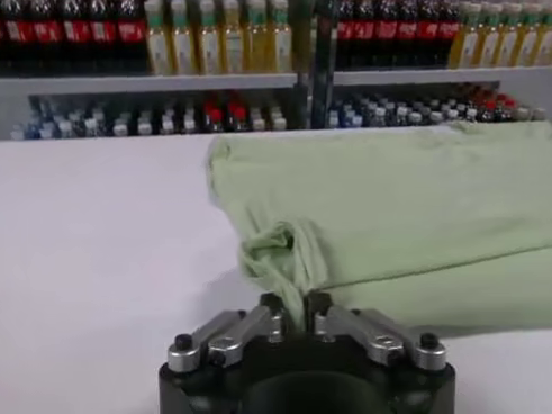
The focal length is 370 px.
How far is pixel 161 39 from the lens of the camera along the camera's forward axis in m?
1.024

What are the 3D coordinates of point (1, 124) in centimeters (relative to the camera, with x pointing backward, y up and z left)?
(-105.9, 23.9, 79.6)

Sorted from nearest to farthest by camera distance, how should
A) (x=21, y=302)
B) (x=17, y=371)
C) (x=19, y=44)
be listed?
(x=17, y=371), (x=21, y=302), (x=19, y=44)

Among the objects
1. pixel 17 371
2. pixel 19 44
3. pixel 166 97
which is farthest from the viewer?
pixel 166 97

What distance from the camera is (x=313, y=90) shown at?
109.2cm

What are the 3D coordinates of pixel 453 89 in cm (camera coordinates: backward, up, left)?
(-124.8, 39.2, -59.4)

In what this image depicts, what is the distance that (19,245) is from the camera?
261mm

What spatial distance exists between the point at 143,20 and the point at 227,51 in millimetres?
235

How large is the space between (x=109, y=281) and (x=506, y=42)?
1.409 meters

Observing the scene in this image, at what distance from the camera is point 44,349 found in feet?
0.623

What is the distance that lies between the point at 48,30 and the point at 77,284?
39.26 inches

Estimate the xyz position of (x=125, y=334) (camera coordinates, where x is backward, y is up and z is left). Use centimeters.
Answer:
(-19.9, -6.9, 8.2)

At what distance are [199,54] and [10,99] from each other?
57.6 centimetres

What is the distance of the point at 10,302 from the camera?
0.711 feet

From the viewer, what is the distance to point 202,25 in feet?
3.335

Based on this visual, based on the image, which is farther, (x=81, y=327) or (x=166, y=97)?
(x=166, y=97)

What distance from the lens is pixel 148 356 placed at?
19.0 centimetres

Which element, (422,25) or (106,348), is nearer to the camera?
(106,348)

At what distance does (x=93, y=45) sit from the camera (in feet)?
3.277

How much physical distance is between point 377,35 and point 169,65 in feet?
1.958

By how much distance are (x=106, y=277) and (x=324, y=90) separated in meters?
0.973

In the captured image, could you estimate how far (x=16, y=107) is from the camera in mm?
1102

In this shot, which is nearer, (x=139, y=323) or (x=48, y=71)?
(x=139, y=323)
